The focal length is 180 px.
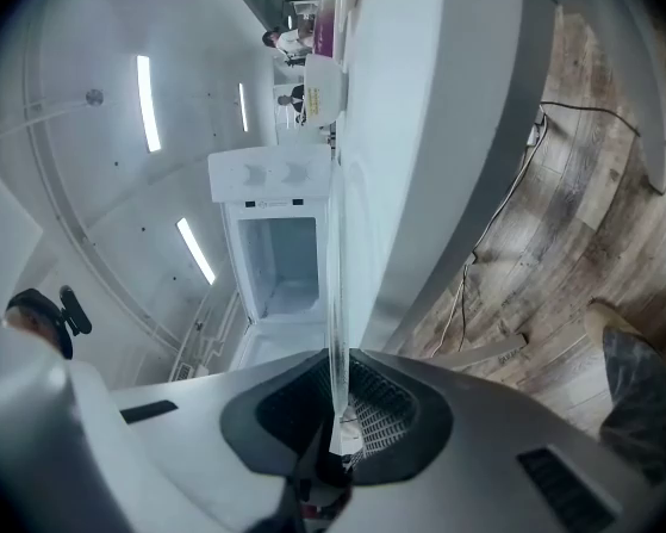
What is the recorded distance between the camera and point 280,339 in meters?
0.432

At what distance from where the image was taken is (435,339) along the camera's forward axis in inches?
42.88

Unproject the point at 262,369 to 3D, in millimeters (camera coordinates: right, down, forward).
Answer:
(-34, 49, 77)

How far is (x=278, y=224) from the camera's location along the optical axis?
0.601 m

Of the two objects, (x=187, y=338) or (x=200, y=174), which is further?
(x=200, y=174)

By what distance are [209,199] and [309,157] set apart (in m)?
4.467

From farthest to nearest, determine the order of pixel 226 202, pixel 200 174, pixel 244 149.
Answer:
pixel 200 174, pixel 226 202, pixel 244 149

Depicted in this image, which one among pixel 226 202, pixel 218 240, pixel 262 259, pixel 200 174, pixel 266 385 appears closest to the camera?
pixel 266 385

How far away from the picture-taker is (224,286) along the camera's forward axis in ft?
12.031

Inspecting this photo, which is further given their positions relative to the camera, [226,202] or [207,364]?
[207,364]

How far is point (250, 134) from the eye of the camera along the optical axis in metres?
4.080

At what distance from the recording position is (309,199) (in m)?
0.348

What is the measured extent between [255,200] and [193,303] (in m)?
3.881

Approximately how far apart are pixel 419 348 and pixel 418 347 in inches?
0.72

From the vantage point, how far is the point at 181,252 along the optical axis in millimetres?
2803

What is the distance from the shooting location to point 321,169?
11.65 inches

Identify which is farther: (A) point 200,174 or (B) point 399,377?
(A) point 200,174

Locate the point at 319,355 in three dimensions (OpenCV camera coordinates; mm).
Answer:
(-8, 50, 96)

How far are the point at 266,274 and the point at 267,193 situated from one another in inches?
13.33

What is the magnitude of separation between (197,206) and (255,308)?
13.133 ft

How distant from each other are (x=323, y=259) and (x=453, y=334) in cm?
98.9

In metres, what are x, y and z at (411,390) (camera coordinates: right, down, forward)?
(0.031, 0.050, 0.060)

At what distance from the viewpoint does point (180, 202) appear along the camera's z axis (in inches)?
106.06
